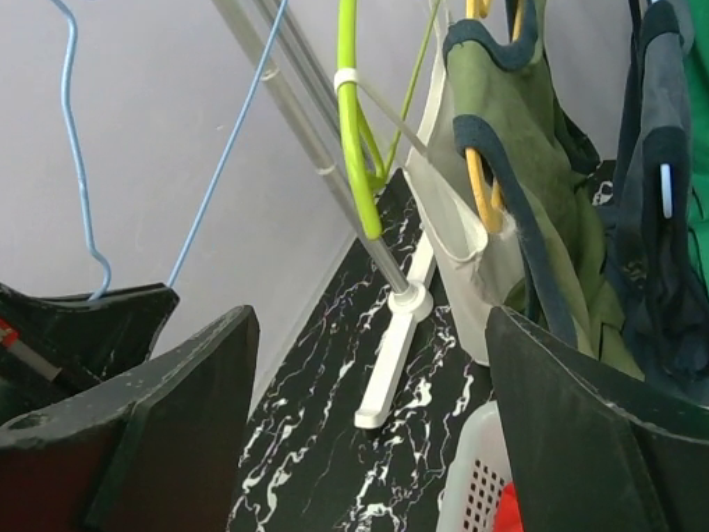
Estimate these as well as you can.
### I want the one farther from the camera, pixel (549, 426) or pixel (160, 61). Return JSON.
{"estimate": "pixel (160, 61)"}

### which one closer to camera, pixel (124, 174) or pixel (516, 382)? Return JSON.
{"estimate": "pixel (516, 382)"}

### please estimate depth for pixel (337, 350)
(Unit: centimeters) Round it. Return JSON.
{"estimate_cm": 77}

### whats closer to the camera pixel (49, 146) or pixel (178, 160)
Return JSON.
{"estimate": "pixel (49, 146)"}

